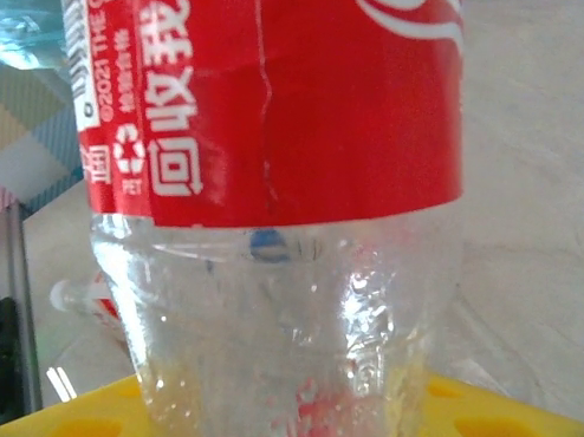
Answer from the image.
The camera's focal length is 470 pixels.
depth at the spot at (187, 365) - 6.1 cm.
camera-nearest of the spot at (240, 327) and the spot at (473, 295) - The spot at (240, 327).
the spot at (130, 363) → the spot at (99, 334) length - 6.0 cm.
